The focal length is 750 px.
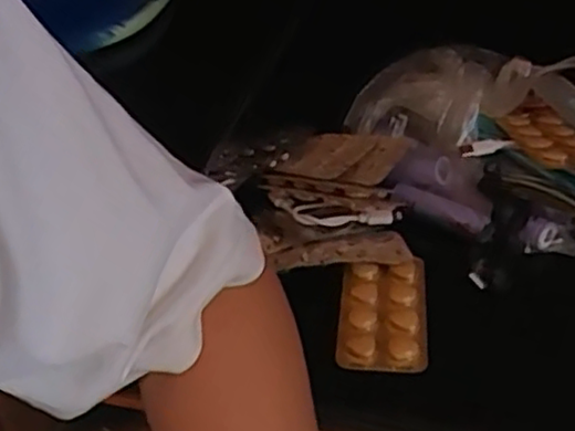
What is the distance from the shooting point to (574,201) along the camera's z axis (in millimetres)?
446

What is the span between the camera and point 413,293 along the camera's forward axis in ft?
1.39

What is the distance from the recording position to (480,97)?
1.630 ft

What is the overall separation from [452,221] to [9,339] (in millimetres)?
282

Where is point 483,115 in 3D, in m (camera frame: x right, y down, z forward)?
(0.135, -0.069, 0.520)

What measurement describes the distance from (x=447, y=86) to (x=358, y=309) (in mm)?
180

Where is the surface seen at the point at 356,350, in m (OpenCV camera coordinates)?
(0.036, 0.070, 0.389)

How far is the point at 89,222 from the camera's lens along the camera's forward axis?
271 mm

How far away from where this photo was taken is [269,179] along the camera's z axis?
1.699 feet

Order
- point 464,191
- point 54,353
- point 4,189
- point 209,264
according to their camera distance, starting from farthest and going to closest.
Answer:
point 464,191, point 209,264, point 54,353, point 4,189

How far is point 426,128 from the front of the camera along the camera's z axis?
1.677 ft

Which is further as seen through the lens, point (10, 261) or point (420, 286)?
point (420, 286)

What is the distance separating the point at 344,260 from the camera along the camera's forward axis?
43.3 centimetres

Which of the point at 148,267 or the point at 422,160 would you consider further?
the point at 422,160

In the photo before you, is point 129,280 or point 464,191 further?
point 464,191

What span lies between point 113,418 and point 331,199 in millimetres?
407

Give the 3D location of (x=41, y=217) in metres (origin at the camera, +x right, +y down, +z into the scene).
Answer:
(-0.086, 0.001, 0.259)

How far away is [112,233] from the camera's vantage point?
0.910ft

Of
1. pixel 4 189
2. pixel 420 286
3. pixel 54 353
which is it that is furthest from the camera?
pixel 420 286

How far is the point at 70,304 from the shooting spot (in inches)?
10.69

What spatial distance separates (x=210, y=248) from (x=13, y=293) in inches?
3.37

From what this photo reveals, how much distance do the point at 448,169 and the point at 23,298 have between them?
0.29 meters

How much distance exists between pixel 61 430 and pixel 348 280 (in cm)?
45.3
